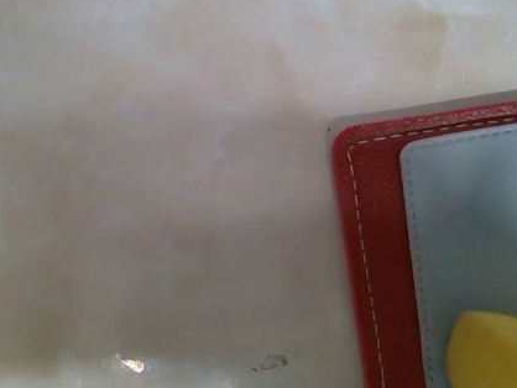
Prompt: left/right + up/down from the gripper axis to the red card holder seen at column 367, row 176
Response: Shift 30 mm to the right and 27 mm up.

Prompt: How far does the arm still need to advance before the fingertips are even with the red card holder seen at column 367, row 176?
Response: 14 mm forward.

